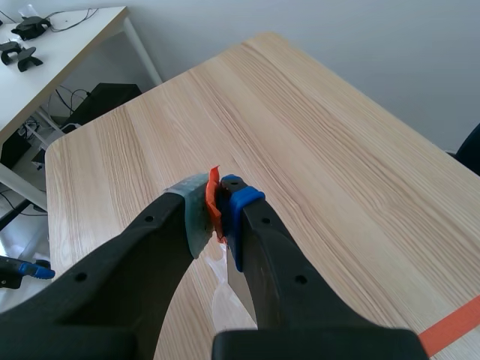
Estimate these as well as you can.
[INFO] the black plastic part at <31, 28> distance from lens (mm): 1013
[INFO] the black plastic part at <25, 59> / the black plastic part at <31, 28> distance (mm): 225
